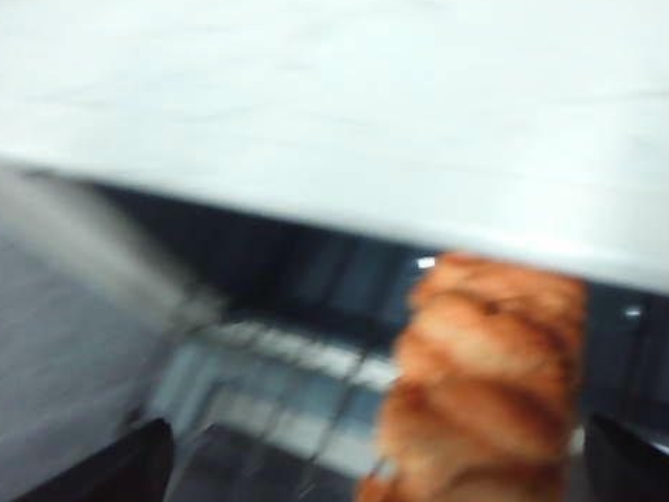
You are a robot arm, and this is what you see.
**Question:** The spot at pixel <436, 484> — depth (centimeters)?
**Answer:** Approx. 16.1 cm

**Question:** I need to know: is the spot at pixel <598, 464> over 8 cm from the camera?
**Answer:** Yep

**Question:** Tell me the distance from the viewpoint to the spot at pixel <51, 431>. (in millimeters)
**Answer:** Approx. 379 mm

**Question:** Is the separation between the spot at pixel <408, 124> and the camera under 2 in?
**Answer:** Nope

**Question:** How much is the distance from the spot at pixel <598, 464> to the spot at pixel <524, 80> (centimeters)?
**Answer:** Approx. 6.8 cm

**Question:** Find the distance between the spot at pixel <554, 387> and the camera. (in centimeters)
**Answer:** Approx. 16.9 cm

